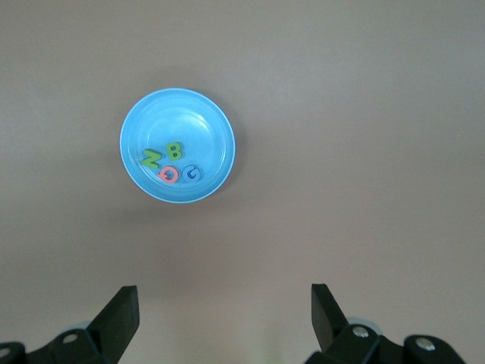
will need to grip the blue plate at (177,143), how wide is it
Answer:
7.7 inches
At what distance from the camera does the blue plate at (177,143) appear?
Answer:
20.4 inches
